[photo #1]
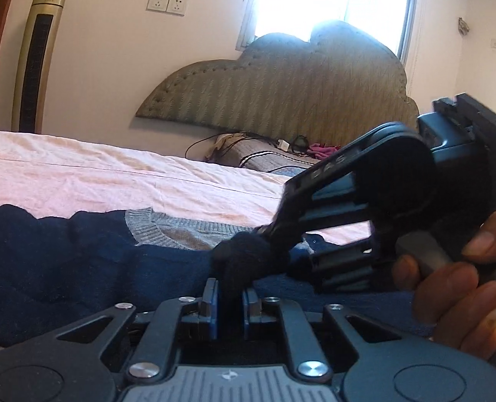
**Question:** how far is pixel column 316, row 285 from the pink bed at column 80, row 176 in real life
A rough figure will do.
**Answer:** 328mm.

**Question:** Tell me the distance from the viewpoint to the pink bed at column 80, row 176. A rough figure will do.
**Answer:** 340mm.

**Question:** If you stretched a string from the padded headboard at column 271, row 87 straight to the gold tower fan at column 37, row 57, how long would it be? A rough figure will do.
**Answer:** 1011mm.

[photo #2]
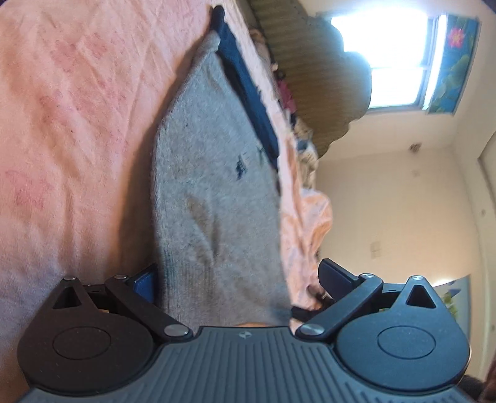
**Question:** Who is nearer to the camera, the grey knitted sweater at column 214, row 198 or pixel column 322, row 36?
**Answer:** The grey knitted sweater at column 214, row 198.

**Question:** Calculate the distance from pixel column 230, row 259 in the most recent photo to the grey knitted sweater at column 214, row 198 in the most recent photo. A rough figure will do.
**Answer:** 70mm.

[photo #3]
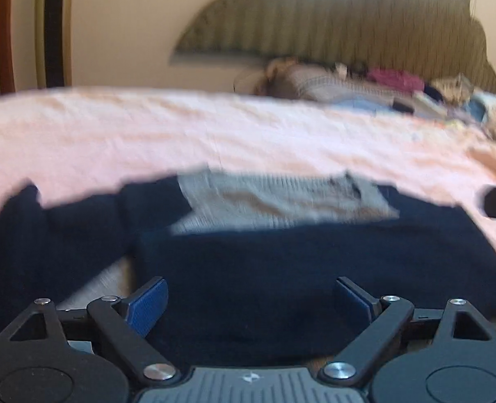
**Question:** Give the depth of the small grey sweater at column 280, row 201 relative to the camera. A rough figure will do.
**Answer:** 268mm.

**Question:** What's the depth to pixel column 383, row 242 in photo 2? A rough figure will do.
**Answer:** 2144mm.

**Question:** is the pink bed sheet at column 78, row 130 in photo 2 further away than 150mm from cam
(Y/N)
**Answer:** N.

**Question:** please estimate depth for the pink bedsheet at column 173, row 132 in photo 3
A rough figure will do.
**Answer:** 362mm.

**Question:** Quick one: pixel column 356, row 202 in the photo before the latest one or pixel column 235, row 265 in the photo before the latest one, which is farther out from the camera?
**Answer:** Pixel column 356, row 202 in the photo before the latest one.

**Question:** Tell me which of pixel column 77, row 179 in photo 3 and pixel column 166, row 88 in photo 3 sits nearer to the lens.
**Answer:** Pixel column 77, row 179 in photo 3.

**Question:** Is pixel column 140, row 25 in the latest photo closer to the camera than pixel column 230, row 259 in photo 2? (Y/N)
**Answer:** N.

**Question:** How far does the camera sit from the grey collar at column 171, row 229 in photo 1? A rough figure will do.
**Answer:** 272mm.

